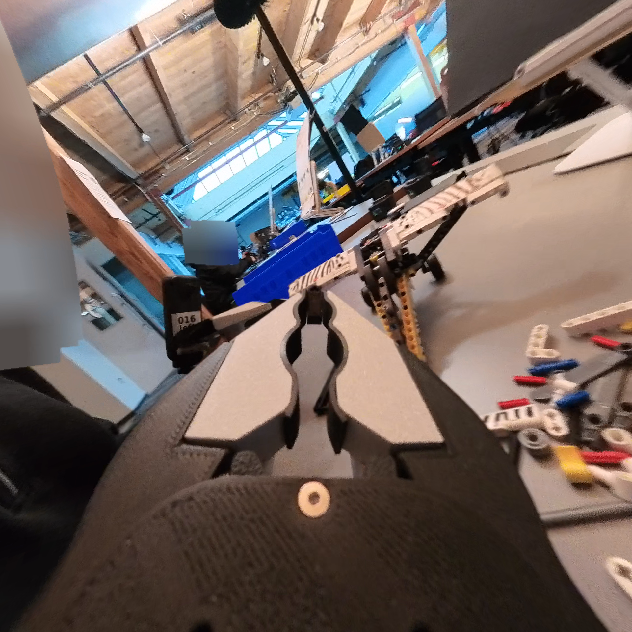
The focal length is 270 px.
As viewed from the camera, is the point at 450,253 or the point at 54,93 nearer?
the point at 450,253

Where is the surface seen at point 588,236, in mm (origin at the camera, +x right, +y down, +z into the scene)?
(243, -71, 237)

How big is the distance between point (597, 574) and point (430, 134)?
2.792 m

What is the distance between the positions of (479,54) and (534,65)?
0.365 ft

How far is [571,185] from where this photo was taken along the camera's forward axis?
0.325 metres

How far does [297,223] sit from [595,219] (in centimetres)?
196.2

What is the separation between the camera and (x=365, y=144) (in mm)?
2740

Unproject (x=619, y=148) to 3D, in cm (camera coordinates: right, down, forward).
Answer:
(36.7, -20.2, 32.0)

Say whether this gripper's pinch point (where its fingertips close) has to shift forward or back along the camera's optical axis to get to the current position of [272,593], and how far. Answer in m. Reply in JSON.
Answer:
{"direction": "back", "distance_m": 0.113}

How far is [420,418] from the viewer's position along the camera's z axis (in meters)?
0.069

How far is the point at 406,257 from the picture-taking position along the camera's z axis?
0.921 feet

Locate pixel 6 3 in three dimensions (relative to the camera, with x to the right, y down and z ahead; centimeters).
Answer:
(-178.1, -179.8, 152.7)

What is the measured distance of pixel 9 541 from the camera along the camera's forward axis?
0.579ft

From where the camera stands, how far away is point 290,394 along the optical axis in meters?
0.076

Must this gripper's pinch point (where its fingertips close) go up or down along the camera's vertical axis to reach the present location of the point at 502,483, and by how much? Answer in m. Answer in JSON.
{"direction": "down", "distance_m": 0.050}

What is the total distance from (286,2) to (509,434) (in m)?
6.276

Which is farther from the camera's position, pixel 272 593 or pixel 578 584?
pixel 578 584

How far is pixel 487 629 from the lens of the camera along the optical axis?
37 mm

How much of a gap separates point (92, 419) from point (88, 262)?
228.92 inches

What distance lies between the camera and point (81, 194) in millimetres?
1597

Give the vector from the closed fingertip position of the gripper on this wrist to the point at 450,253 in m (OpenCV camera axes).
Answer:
(0.186, -0.072, 0.215)

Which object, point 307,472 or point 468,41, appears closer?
point 307,472

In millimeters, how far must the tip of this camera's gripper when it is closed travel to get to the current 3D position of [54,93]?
4755

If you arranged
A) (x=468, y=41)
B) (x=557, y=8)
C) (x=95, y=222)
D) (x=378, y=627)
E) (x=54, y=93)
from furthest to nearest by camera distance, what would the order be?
(x=54, y=93)
(x=95, y=222)
(x=468, y=41)
(x=557, y=8)
(x=378, y=627)

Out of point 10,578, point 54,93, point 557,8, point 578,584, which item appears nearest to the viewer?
point 578,584

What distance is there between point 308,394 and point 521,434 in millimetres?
196

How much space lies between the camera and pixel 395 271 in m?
0.257
